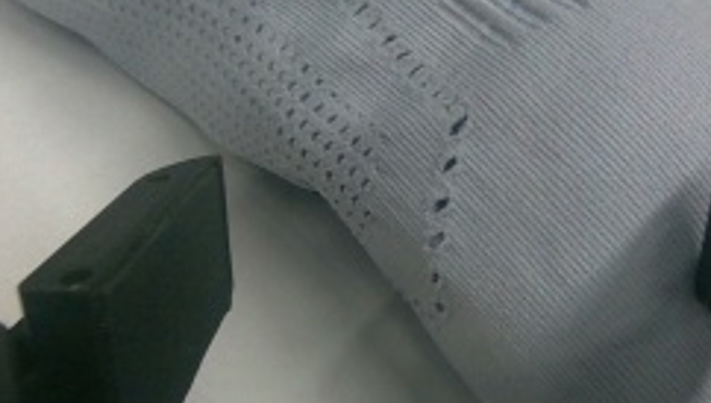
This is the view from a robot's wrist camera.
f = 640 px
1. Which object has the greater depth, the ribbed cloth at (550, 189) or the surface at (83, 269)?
the ribbed cloth at (550, 189)
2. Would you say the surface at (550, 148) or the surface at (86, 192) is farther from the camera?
the surface at (86, 192)
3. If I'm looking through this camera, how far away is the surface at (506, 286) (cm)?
11.0 cm
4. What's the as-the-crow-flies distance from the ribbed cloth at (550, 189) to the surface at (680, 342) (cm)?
3.2 cm
